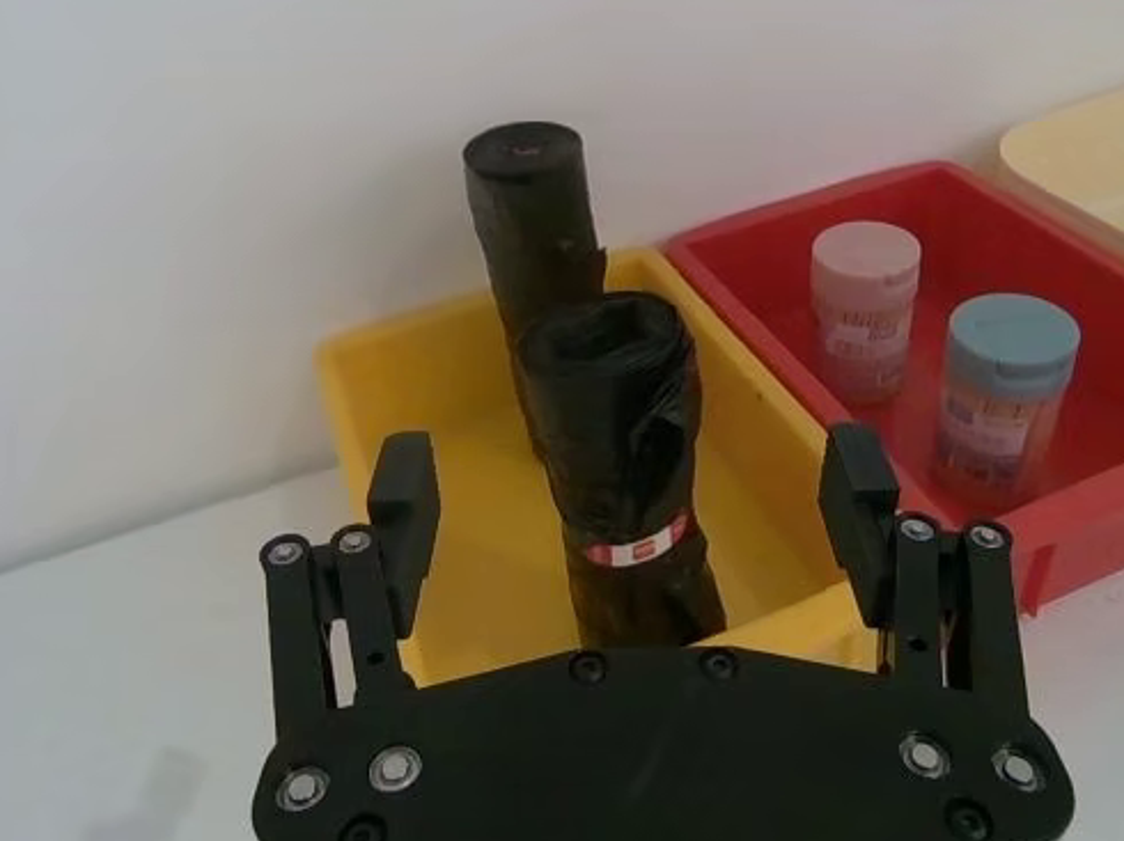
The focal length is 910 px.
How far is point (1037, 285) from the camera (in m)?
0.464
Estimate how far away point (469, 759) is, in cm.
11.2
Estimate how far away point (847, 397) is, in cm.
46.4
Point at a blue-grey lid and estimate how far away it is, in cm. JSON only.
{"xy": [1010, 342], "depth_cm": 36.2}
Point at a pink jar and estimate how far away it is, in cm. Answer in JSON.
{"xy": [863, 262], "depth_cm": 42.5}
